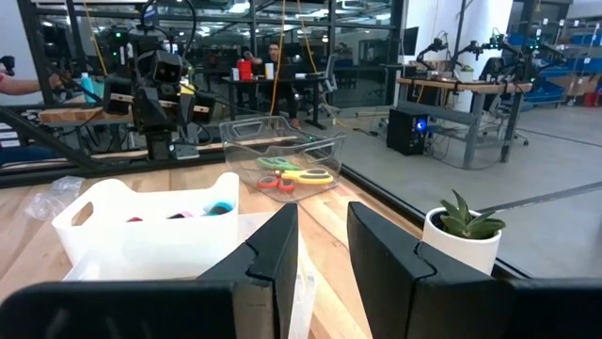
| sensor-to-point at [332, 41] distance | 466 cm |
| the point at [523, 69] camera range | 298 cm |
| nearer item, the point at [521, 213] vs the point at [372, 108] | the point at [521, 213] |
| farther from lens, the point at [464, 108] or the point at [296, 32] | the point at [296, 32] |
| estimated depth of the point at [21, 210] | 52 cm |
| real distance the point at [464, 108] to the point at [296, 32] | 263 cm |
